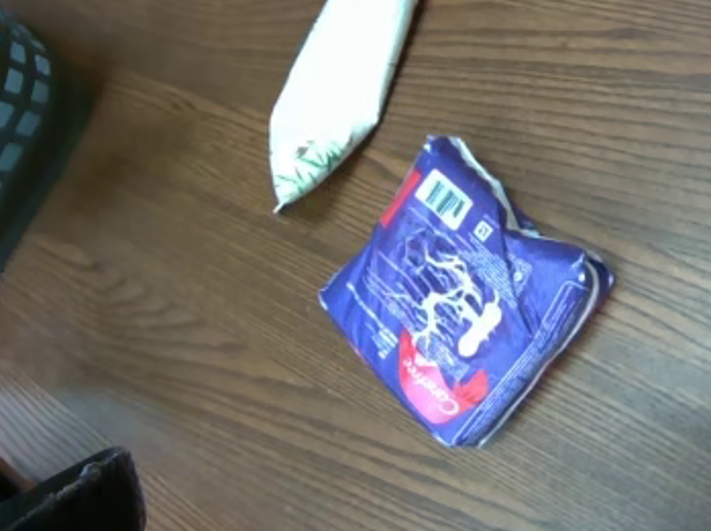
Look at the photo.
Q1. Compared with the barcode label, is the purple packet down or up in the picture?
a: down
b: up
A1. a

Q2. Give the horizontal direction the purple packet has to move in to be centred in the image.
a: right
b: left
A2. b

Q3. Quick check: if the gripper pushes 7.7 in straight ahead, do the fingertips go beyond the barcode label?
a: Yes
b: No
A3. b

